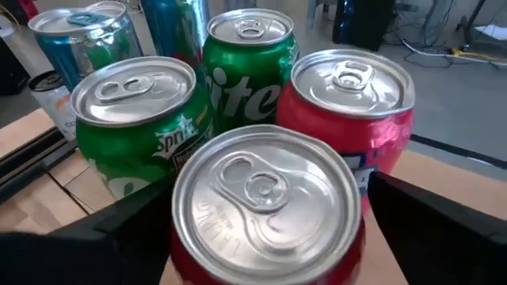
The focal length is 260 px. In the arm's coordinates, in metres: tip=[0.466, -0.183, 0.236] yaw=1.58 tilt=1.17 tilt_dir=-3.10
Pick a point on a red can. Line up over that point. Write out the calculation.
Red can: pixel (265, 190)
Spot straight below the gripper: (279, 185)
Error right in the image ≈ -0.005 m
Error up in the image ≈ -0.021 m
Image right, in the arm's axes = (cos(yaw), sin(yaw)) = (cos(1.58), sin(1.58)) = (-0.009, 1.000)
Image up, in the arm's axes = (-sin(yaw), cos(yaw)) = (-1.000, -0.009)
Move = error right × image right + error up × image up = -0.005 × (-0.009, 1.000) + (-0.021) × (-1.000, -0.009) = (0.021, -0.005) m
Target = tip + move = (0.466, -0.183) + (0.021, -0.005) = (0.487, -0.188) m
Distance to move = √(0.021² + (-0.005)²) = 0.022 m
Lined up before moving (within 0.02 m)? 0.022 ≥ 0.02, so no
